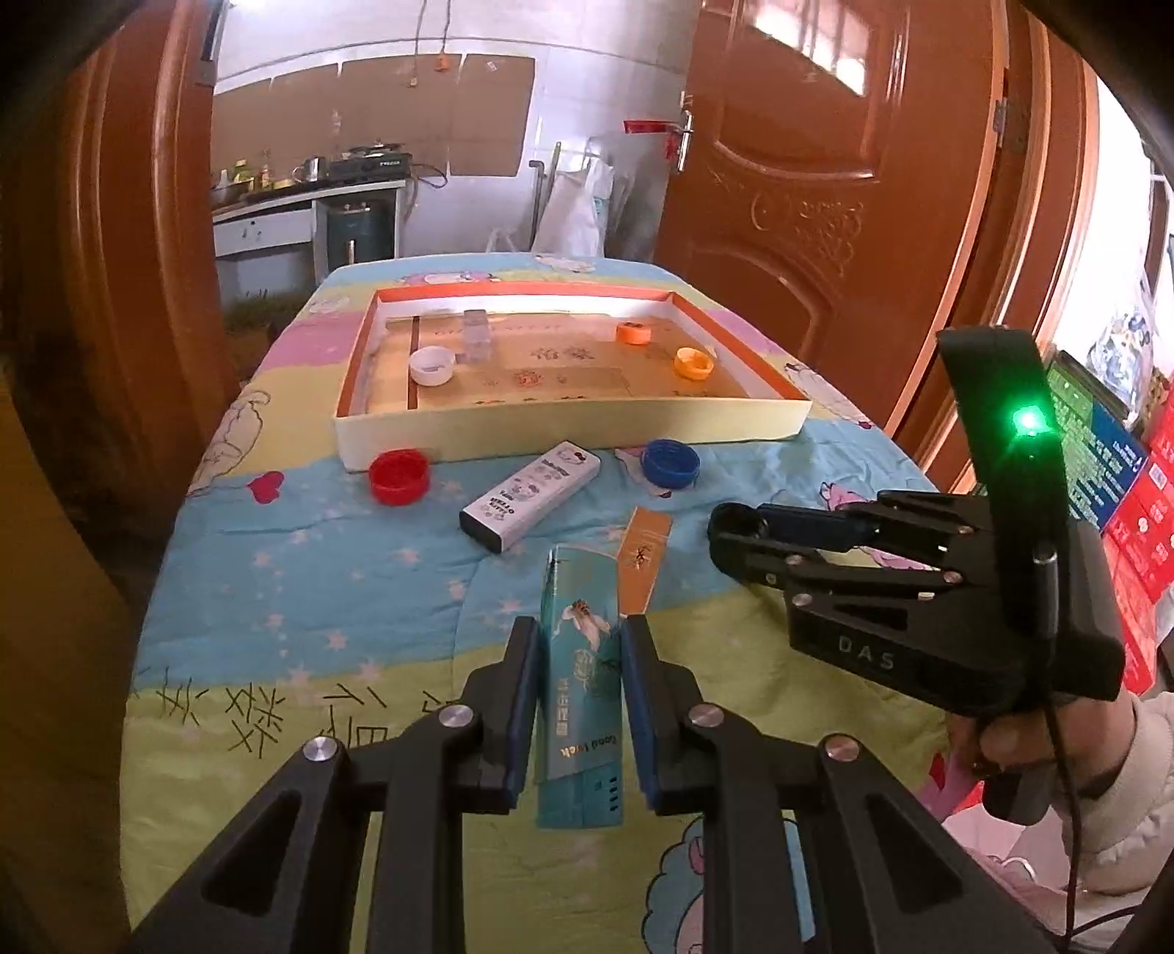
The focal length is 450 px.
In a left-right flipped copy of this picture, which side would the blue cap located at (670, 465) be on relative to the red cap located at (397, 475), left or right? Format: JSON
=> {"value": "left"}
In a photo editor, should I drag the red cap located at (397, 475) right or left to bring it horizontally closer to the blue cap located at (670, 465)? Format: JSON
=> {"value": "right"}
